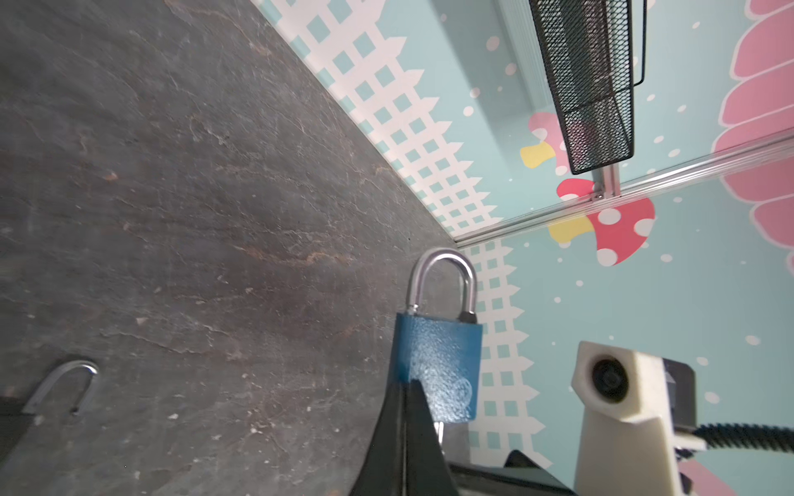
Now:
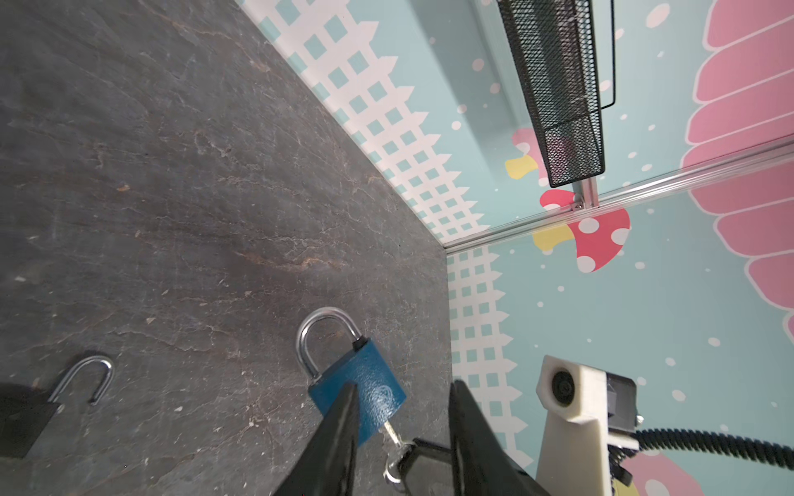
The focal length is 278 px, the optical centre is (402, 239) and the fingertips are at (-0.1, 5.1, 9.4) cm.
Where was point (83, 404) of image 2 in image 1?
[64, 414]
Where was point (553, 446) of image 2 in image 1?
[597, 451]
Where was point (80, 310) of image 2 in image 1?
[61, 310]
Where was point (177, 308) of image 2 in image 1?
[171, 307]
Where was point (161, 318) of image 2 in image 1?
[154, 318]
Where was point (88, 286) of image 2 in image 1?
[70, 283]
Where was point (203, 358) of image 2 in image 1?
[200, 361]
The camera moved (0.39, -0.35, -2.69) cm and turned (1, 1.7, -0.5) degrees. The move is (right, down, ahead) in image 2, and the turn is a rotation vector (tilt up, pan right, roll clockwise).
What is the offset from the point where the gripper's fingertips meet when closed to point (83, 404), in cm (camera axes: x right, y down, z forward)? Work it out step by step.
In image 1: (64, 414)
Lens distortion: small
Corrected for the turn = (64, 414) rotated by (-1, -1.7, 0.5) degrees = (37, 425)
Disparity in x = 37 − 83 = -46 px
Pixels from centre = 37 − 402 = -365 px
Depth = (focal length × move right − pixels from centre × move ahead) / disparity = (278 × 0.39 − (-365) × (-2.69)) / (-46) = (108.42 − 981.85) / (-46) = -873.43 / (-46) = 19.0 cm
Right of the camera ≈ -21.9 cm
Down from the camera ≈ 10.6 cm
From the fingertips = (right, down, depth) − fingertips = (-21.9, 10.6, 19.0) − (-0.1, 5.1, 9.4) = (-21.8, 5.5, 9.6) cm
Would the fingertips close on that exact spot? no
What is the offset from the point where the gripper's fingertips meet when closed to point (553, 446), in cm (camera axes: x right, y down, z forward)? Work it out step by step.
In image 1: (597, 451)
Lens distortion: small
Corrected for the turn = (597, 451) rotated by (-1, -1.7, 0.5) degrees = (586, 456)
Disparity in x = 586 − 553 = 33 px
Pixels from centre = 586 − 402 = 184 px
Depth = (focal length × move right − pixels from centre × move ahead) / disparity = (278 × 0.39 − 184 × (-2.69)) / 33 = (108.42 − (-494.96)) / 33 = 603.38 / 33 = 18.3 cm
Right of the camera ≈ 10.0 cm
Down from the camera ≈ 12.8 cm
From the fingertips = (right, down, depth) − fingertips = (10.0, 12.8, 18.3) − (-0.1, 5.1, 9.4) = (10.1, 7.7, 8.9) cm
Would the fingertips close on that exact spot? no
